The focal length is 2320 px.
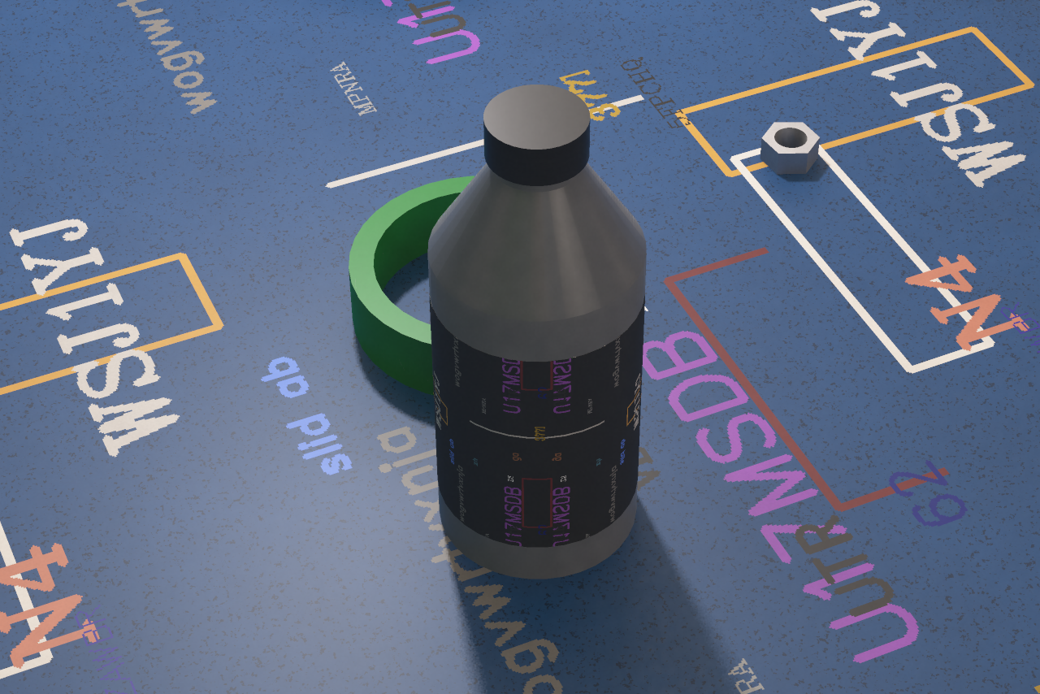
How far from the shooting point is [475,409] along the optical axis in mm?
692

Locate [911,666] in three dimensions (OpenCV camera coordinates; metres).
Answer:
(0.120, 0.098, 0.708)

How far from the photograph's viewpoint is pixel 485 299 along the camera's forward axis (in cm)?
66.2

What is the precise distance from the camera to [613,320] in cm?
67.1

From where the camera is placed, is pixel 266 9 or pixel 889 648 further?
pixel 266 9

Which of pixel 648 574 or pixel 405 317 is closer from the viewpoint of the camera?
pixel 648 574

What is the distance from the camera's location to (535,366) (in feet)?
2.203

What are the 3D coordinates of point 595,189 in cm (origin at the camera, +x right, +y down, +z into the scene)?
(2.2, -4.5, 66.4)

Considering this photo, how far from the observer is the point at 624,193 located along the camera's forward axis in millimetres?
876

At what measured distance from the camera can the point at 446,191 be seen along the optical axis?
84.0 cm

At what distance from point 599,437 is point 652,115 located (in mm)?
244

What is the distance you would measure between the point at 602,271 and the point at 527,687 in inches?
5.24

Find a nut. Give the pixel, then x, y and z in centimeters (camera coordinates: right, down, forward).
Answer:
[790, 148], at (10.2, -7.5, 87.9)

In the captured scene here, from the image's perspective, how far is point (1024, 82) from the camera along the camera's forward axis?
3.036 feet

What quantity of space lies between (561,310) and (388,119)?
270mm

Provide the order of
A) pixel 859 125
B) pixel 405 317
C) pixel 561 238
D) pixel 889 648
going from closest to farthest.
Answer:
1. pixel 561 238
2. pixel 889 648
3. pixel 405 317
4. pixel 859 125

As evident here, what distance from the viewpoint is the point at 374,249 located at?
816 mm

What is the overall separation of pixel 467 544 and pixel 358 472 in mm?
54
